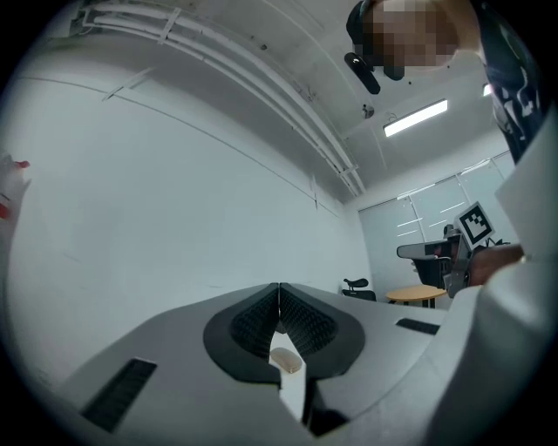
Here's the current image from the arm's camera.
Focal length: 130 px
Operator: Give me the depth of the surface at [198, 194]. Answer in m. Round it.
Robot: 0.72 m.
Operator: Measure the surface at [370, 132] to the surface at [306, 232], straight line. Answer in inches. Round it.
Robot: 96 in.
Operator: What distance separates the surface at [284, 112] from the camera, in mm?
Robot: 1194 mm.
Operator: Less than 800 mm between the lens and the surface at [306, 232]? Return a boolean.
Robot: False
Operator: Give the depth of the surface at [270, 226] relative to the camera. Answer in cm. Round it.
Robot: 108 cm.
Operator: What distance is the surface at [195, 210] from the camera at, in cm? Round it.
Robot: 69 cm.
